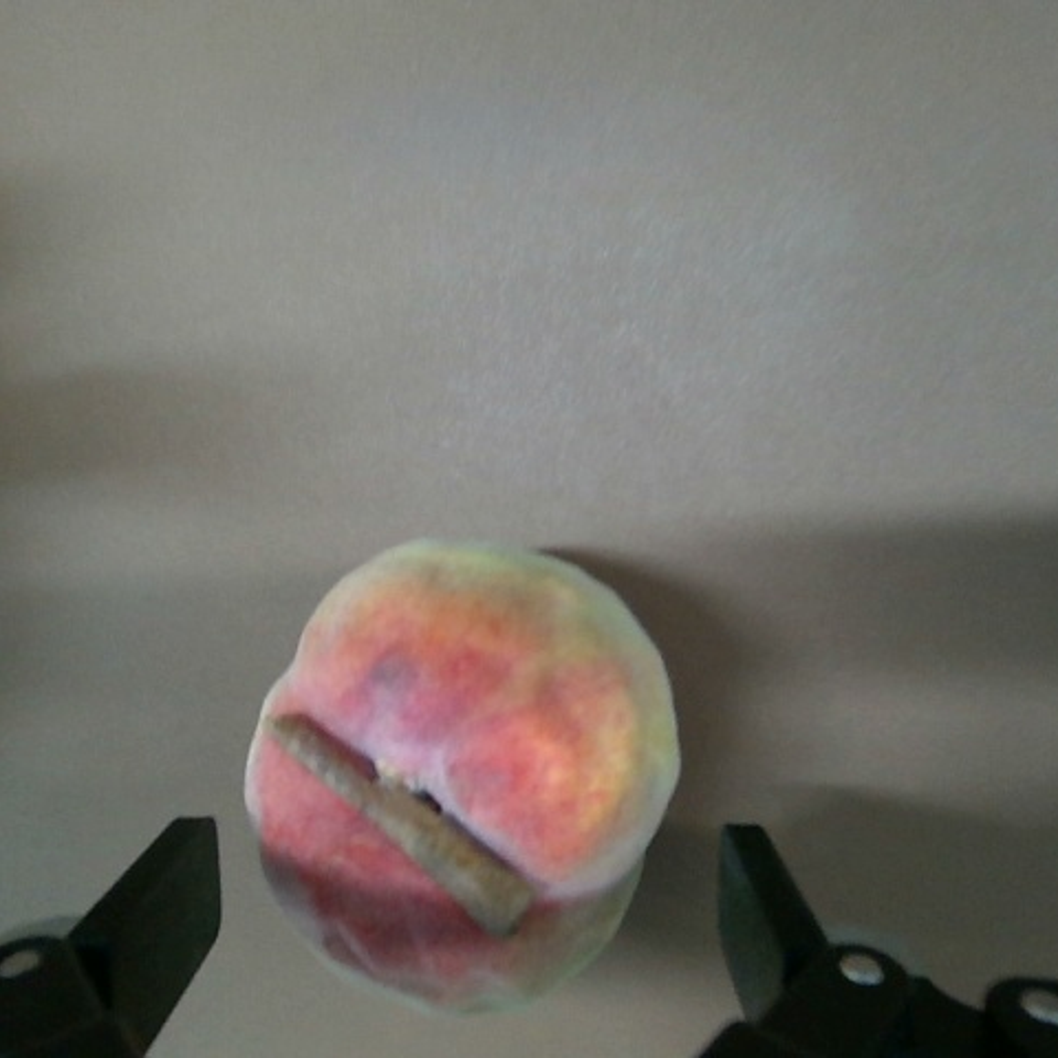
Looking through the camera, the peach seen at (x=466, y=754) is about 136 millimeters away.
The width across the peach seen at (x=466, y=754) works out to 69 millimeters.
